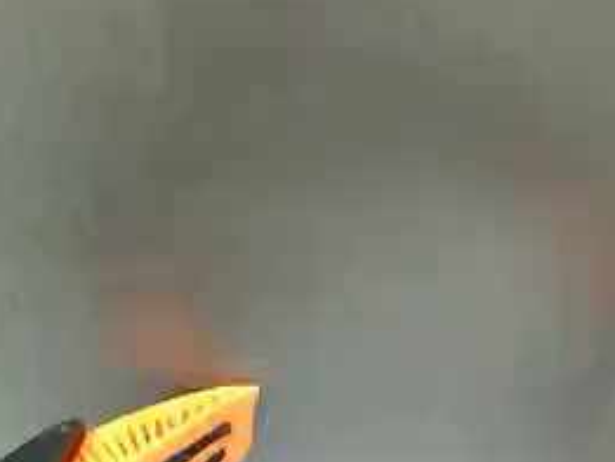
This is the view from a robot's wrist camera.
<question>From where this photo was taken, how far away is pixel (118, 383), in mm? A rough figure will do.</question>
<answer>~171 millimeters</answer>
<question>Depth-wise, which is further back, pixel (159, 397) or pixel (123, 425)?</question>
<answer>pixel (159, 397)</answer>
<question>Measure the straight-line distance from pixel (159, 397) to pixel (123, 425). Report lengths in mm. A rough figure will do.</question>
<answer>~24 millimeters</answer>
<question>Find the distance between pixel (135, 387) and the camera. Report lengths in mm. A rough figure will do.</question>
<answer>~173 millimeters</answer>
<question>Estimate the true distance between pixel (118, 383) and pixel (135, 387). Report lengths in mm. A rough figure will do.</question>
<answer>~5 millimeters</answer>
